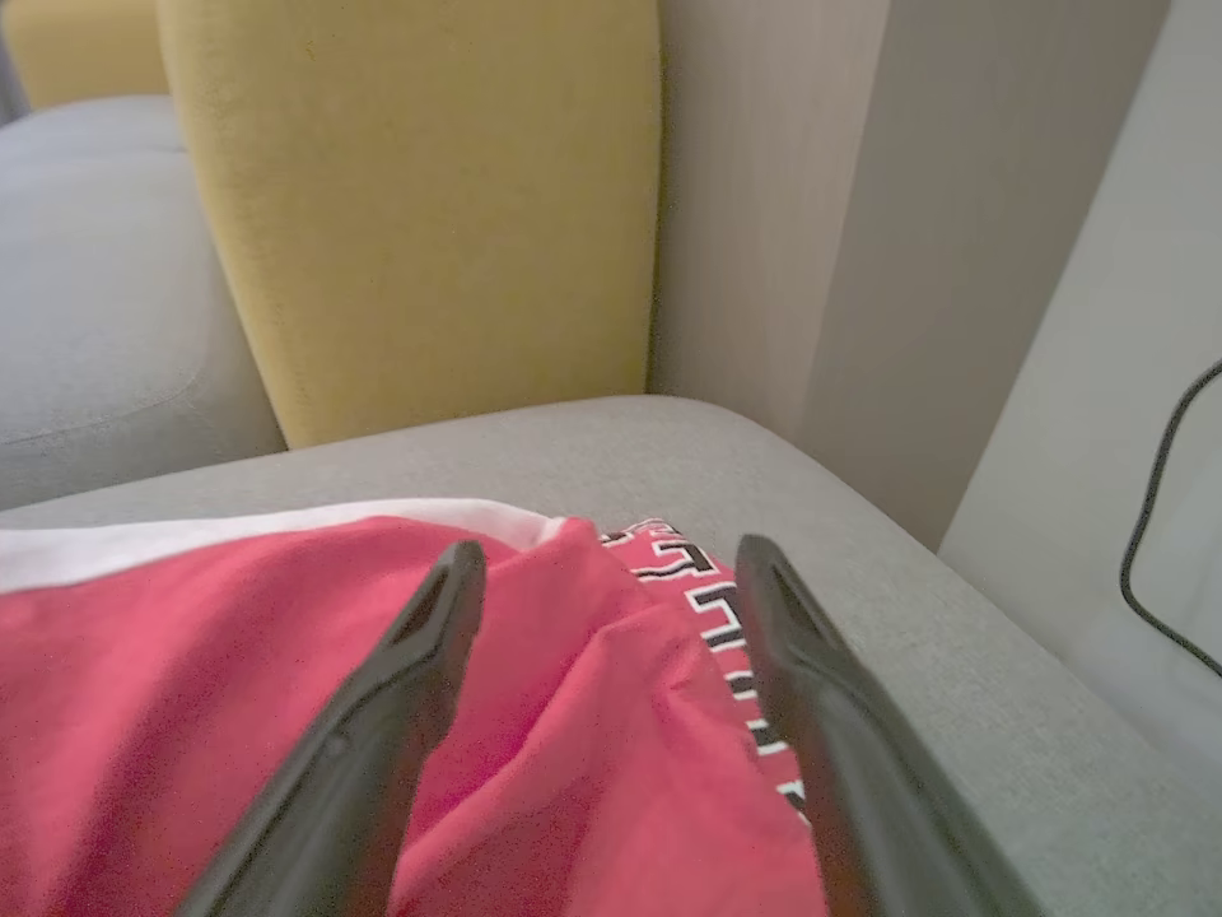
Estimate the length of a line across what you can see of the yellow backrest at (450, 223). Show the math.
True size: about 29.2 cm
Opposite edges: (210, 223), (656, 223)
Size in the image = 656 - 210 = 446 px
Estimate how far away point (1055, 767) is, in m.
0.20
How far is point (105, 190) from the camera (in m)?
0.83
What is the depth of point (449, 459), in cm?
34.0
